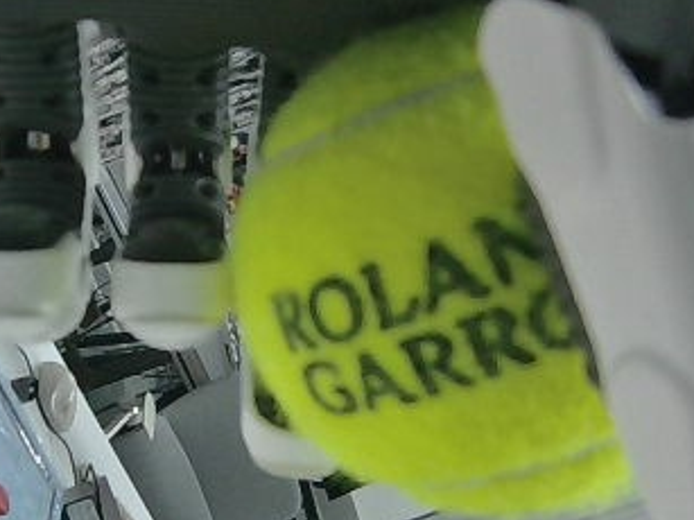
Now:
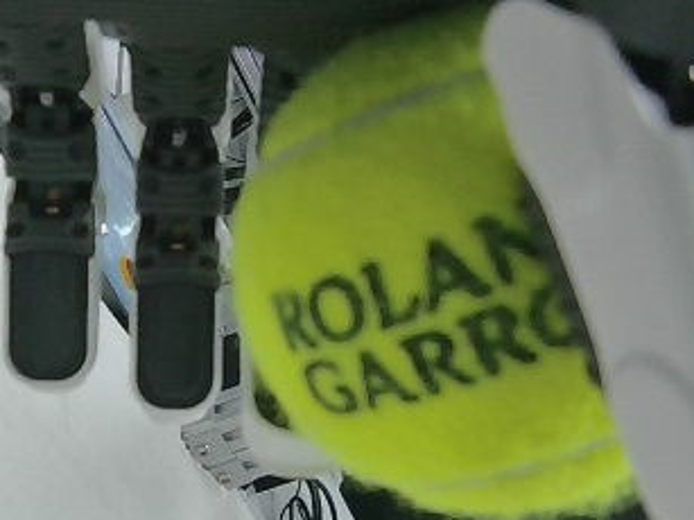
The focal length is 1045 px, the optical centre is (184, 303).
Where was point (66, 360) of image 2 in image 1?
moved
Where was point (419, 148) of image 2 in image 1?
moved
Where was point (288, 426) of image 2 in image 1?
on the gripper
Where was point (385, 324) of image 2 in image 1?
moved
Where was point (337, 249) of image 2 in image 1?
moved
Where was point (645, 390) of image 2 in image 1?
on the gripper
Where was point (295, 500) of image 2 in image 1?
out of view
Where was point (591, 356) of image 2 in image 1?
on the gripper
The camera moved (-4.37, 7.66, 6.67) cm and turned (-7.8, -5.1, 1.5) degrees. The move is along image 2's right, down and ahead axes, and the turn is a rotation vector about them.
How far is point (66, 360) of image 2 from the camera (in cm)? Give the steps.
In image 1: it moved, so can't triangulate
Depth ≈ 20.9 cm
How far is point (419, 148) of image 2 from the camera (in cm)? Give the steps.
In image 1: it moved, so can't triangulate
Depth ≈ 10.0 cm
